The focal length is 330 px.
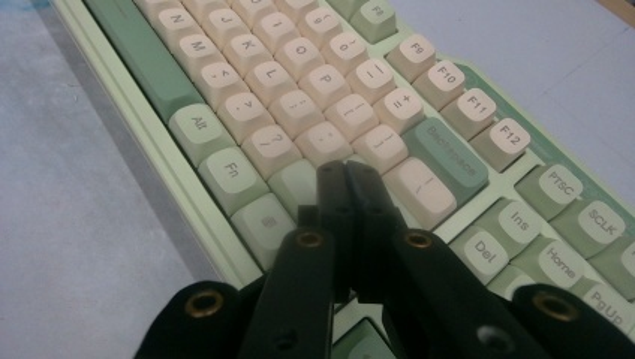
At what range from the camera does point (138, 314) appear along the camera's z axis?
0.378 feet

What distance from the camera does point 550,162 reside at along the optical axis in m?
0.14

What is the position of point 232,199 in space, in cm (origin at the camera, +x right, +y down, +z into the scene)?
(-2.9, 0.7, 11.3)

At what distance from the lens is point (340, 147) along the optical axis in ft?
0.42

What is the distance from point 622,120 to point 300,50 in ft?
0.74

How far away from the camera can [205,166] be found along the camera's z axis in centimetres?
11.6

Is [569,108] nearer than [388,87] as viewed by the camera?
No

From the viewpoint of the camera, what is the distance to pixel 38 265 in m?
0.12

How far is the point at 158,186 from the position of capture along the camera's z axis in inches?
5.42

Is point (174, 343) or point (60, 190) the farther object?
point (60, 190)

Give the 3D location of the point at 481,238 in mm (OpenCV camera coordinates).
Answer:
(60, 22, 118)

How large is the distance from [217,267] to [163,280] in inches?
1.07

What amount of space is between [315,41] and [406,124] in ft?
0.19

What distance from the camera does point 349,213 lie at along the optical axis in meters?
0.08

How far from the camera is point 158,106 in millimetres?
129

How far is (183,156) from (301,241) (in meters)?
0.07

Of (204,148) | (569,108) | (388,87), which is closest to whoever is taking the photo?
(204,148)

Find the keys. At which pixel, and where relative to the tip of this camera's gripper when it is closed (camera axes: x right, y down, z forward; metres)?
[330,141], offset (-0.004, -0.021, 0.015)
